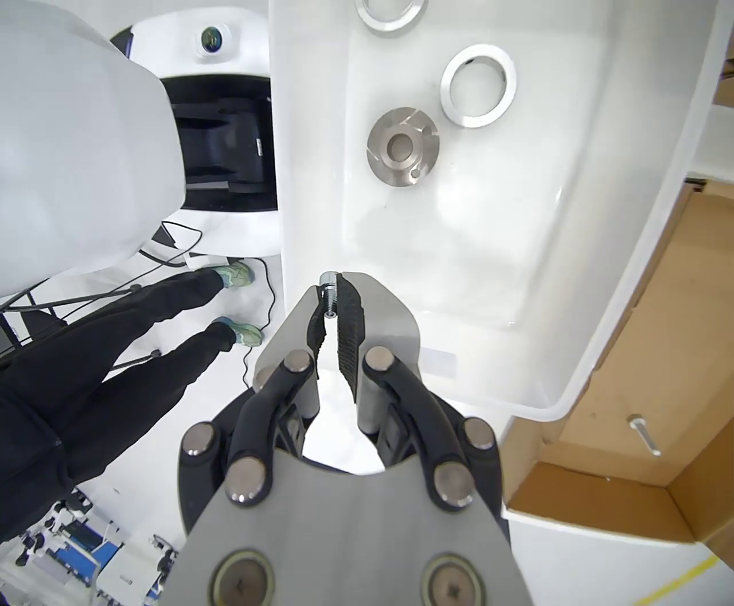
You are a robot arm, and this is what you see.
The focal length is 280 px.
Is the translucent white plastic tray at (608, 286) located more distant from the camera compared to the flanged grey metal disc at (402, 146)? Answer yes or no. no
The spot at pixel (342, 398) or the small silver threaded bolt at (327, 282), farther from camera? The spot at pixel (342, 398) sits farther back.
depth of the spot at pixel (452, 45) Somewhere near 182 millimetres.
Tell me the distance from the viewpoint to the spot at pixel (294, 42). 188 millimetres from the camera.
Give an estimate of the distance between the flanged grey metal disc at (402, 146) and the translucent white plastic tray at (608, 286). I'd say 163 millimetres.
